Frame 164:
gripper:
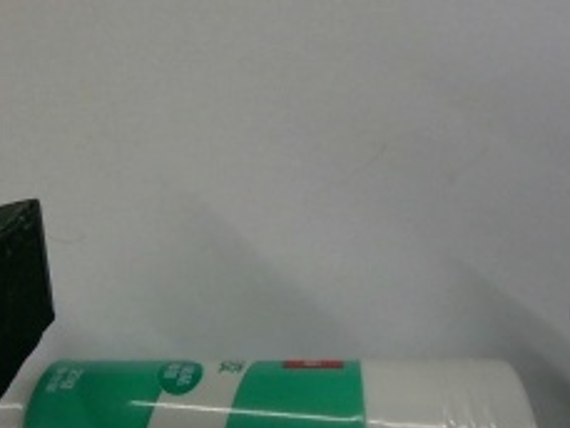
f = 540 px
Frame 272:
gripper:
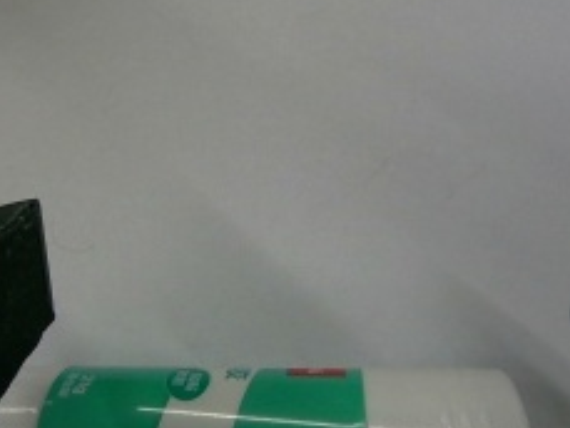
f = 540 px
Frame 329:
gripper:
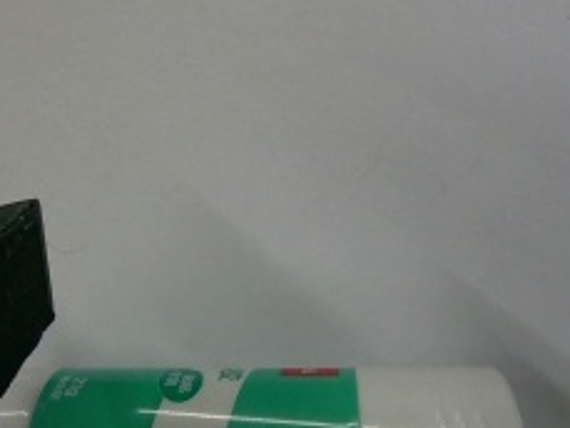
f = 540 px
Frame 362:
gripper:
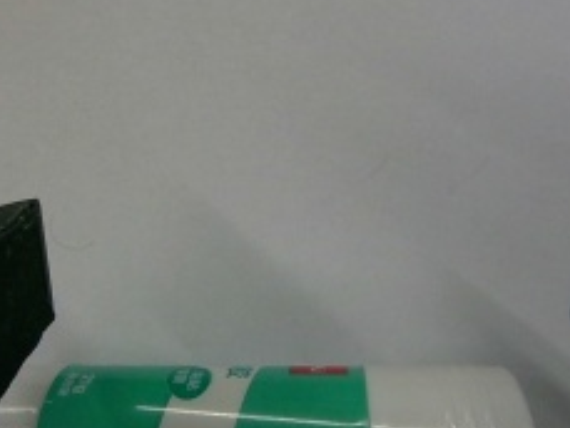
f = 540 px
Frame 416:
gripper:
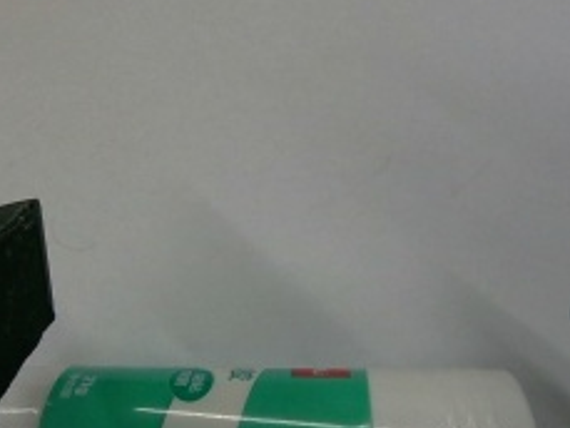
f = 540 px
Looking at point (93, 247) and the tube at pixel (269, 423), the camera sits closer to the tube at pixel (269, 423).
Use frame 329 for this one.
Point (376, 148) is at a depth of 148 mm.
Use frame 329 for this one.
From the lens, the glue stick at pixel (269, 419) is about 90 mm away.
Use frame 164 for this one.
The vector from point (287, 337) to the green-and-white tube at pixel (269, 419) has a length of 35 mm.
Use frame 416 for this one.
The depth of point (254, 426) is 90 mm.
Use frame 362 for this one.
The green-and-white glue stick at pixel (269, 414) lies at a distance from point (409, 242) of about 60 mm.
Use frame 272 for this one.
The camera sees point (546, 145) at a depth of 146 mm.
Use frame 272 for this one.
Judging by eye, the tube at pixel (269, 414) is 91 mm from the camera.
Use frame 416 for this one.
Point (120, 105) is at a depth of 161 mm.
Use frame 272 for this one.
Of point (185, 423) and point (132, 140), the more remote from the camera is point (132, 140).
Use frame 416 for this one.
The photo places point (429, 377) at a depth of 96 mm.
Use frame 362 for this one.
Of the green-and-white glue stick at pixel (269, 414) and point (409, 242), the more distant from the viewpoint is point (409, 242).
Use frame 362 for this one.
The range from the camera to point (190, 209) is 142 mm.
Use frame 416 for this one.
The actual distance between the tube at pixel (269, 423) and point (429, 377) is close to 28 mm.
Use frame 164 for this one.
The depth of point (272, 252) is 130 mm.
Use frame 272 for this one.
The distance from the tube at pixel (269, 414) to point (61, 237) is 80 mm.
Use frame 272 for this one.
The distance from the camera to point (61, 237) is 141 mm.
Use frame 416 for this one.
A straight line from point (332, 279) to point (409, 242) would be 21 mm long.
